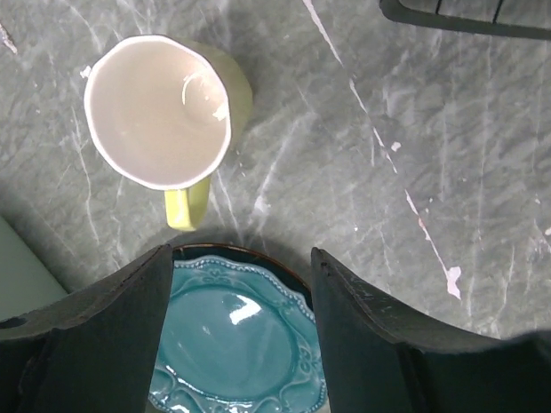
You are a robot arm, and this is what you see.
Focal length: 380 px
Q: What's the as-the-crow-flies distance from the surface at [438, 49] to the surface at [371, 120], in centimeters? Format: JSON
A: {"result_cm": 6.6}
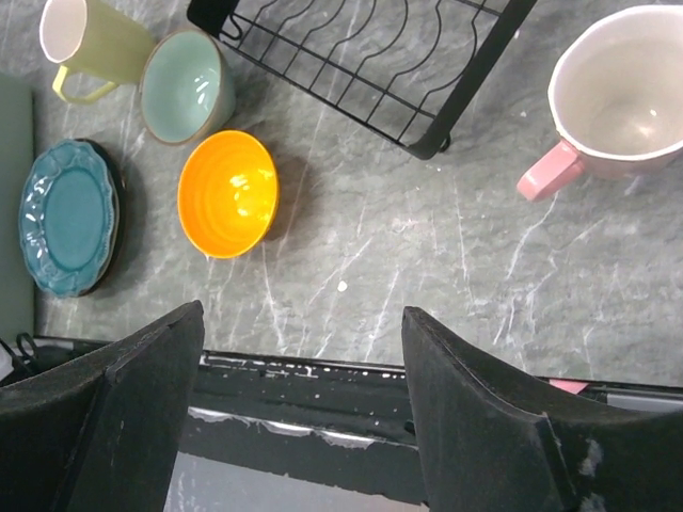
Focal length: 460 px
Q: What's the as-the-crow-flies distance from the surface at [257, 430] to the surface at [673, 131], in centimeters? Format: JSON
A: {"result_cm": 44.7}
